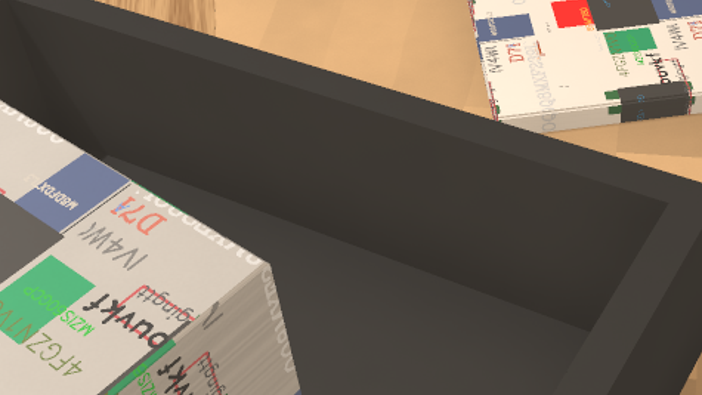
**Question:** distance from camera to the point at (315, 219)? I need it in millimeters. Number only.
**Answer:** 469

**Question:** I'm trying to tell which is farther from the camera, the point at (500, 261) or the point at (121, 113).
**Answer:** point at (121, 113)

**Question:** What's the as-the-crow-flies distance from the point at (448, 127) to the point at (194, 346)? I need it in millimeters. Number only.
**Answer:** 174

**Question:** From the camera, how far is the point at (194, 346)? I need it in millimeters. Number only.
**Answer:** 244

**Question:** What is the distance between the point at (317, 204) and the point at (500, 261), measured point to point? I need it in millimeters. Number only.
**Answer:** 78

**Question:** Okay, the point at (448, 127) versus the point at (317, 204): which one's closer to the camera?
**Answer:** point at (448, 127)

